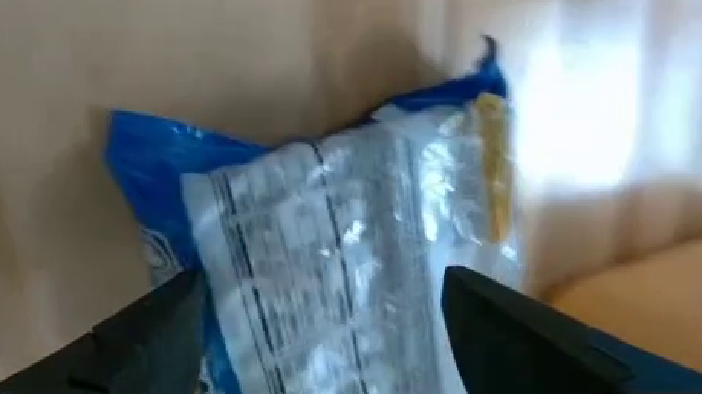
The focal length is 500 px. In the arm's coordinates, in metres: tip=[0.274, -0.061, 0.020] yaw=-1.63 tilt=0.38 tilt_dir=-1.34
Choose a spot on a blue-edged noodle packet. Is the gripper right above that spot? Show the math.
Blue-edged noodle packet: at (351, 251)
Going straight down, the gripper lands at: (311, 269)
Error right in the picture ≈ 0.011 m
Error up in the picture ≈ 0.004 m
Picture right, in the arm's axes = (cos(yaw), sin(yaw)) = (cos(-1.63), sin(-1.63)) = (-0.059, -0.998)
Picture up, in the arm's axes = (-sin(yaw), cos(yaw)) = (0.998, -0.059)
Move = error right × picture right + error up × picture up = 0.011 × (-0.059, -0.998) + 0.004 × (0.998, -0.059) = (0.003, -0.011) m
New position = tip + move = (0.274, -0.061) + (0.003, -0.011) = (0.277, -0.072) m
Length of the move = √(0.003² + (-0.011)²) = 0.011 m
Lined up (within 0.02 m)? 0.011 < 0.02, so yes
